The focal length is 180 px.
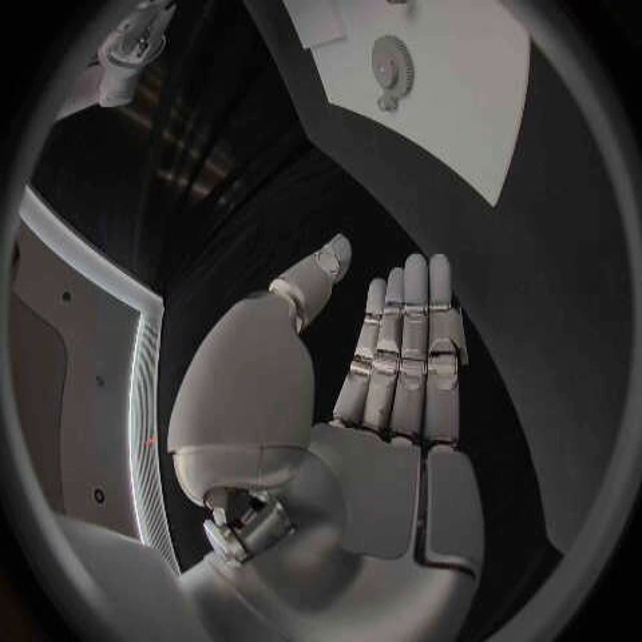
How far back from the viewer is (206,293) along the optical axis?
3.829ft

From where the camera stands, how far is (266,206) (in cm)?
116.2

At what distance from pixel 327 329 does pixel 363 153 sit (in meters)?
0.49

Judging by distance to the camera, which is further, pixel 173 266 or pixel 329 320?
pixel 173 266

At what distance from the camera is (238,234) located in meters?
1.19

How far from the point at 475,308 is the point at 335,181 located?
108.6 cm

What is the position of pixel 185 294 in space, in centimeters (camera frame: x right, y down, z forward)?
(-117.0, -19.0, 129.0)

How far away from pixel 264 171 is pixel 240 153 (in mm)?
229

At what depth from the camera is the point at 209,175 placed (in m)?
1.07

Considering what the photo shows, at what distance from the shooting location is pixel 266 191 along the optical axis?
1.21 meters

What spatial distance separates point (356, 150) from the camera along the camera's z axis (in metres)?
0.29

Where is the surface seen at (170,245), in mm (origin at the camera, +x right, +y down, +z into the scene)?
(-1381, -562, 1259)

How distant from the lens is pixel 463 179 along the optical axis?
0.13 metres

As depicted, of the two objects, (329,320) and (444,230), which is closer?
(444,230)

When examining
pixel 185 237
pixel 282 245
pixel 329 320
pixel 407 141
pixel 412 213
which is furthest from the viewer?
pixel 185 237

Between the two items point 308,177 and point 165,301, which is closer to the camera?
point 308,177

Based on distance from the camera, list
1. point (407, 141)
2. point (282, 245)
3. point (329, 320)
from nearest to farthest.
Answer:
1. point (407, 141)
2. point (329, 320)
3. point (282, 245)

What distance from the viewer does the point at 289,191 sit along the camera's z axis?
1126mm

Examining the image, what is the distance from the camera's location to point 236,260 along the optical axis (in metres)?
1.13

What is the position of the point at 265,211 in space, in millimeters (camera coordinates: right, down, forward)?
(-400, -617, 1148)

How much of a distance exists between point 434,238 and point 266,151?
1.42m

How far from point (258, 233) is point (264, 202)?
0.24 metres

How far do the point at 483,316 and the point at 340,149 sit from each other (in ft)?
1.30
